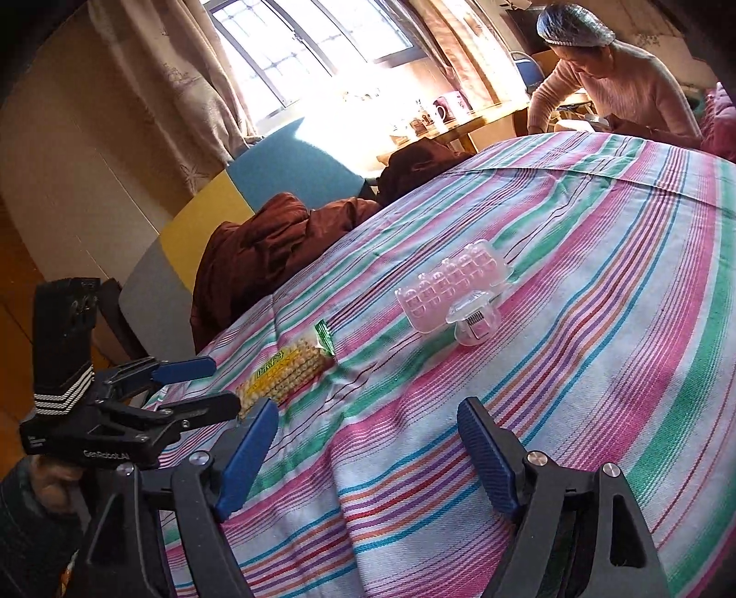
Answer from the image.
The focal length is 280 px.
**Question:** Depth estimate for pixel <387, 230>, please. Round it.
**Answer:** ~36 centimeters

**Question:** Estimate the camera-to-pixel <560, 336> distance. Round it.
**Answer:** ~12 centimeters

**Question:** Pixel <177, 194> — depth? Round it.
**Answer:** ~96 centimeters

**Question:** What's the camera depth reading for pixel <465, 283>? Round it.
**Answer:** ~15 centimeters

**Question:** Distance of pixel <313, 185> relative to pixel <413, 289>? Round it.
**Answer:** ~86 centimeters

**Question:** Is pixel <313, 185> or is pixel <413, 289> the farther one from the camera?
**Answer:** pixel <313, 185>

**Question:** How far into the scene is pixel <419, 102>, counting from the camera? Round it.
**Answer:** ~98 centimeters

